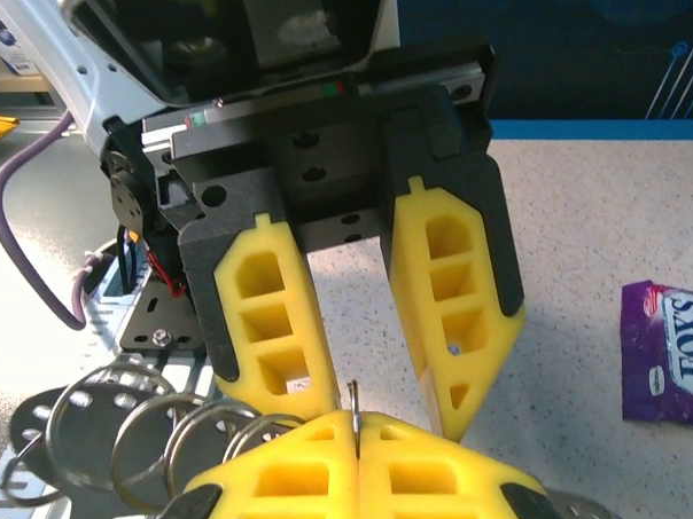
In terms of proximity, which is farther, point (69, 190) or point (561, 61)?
point (561, 61)

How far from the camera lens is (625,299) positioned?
1.254 ft

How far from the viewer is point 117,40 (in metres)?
0.077

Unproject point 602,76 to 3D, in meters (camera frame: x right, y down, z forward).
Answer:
(0.347, -0.249, 0.603)

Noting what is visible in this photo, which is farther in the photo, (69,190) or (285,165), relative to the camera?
(69,190)

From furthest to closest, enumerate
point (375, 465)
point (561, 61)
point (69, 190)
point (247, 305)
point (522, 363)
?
point (561, 61)
point (69, 190)
point (522, 363)
point (247, 305)
point (375, 465)

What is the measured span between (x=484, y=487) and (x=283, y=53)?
0.277 ft

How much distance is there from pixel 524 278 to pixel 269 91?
0.349 m

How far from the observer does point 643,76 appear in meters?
0.600

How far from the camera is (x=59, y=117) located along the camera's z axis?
0.647m

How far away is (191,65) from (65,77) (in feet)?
0.902

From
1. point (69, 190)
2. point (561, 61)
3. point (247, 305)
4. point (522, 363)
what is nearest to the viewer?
point (247, 305)

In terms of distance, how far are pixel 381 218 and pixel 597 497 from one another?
25.1 centimetres

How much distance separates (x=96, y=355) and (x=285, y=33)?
0.352m

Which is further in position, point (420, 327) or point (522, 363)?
point (522, 363)

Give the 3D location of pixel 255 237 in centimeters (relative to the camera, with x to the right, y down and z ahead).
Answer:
(-2.2, -0.5, 10.8)

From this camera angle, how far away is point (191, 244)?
0.108m

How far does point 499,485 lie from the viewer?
62 mm

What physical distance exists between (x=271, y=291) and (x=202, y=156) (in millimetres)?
38

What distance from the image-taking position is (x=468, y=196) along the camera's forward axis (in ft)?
0.360

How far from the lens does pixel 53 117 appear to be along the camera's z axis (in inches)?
25.58

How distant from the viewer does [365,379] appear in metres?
0.336

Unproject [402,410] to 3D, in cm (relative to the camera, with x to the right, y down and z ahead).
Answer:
(4.0, 10.8, 31.8)
